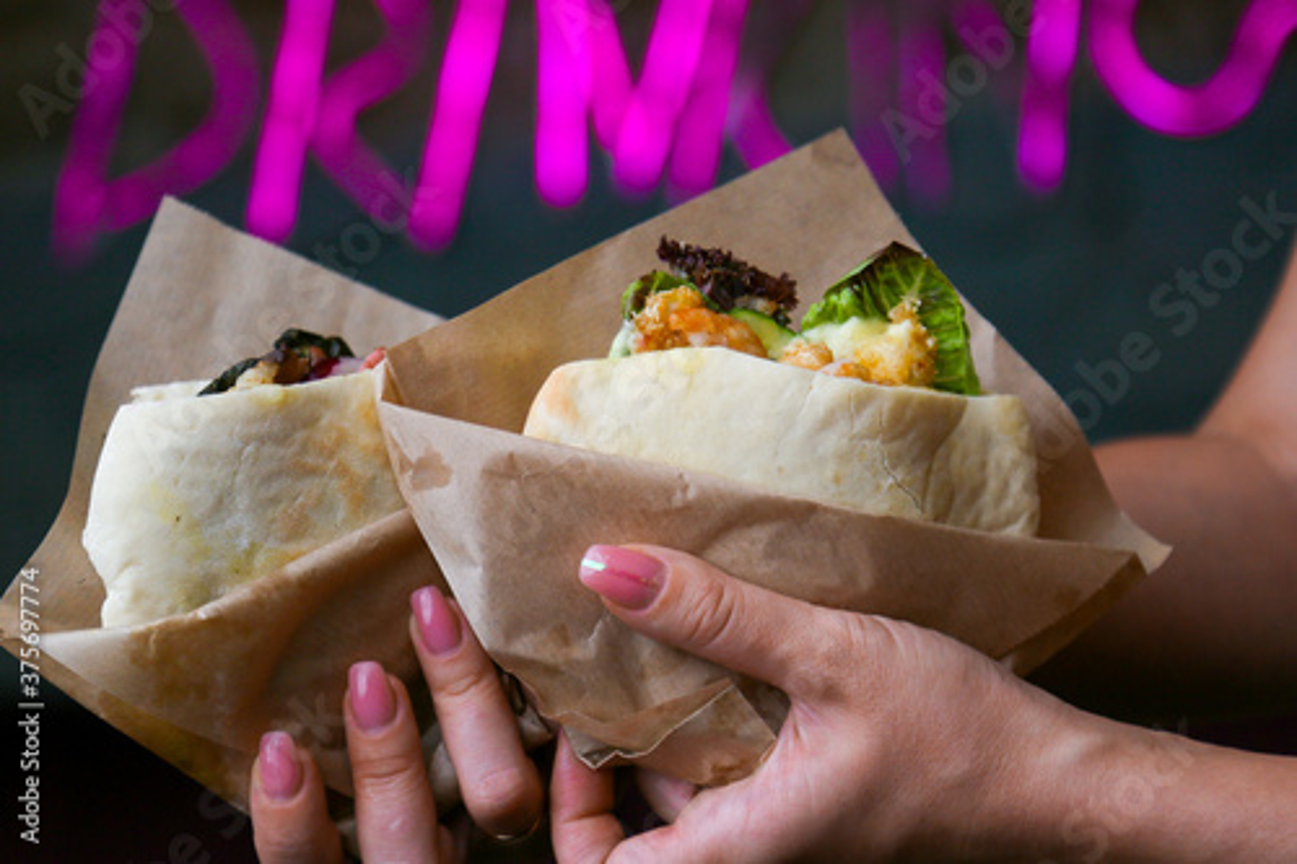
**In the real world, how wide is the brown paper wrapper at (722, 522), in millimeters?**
193 mm

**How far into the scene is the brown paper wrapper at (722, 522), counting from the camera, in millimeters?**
425 mm

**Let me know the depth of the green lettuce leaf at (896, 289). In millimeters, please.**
472 mm

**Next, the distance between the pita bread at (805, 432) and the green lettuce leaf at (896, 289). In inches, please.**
2.5 in

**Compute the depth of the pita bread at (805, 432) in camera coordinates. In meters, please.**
0.431 m

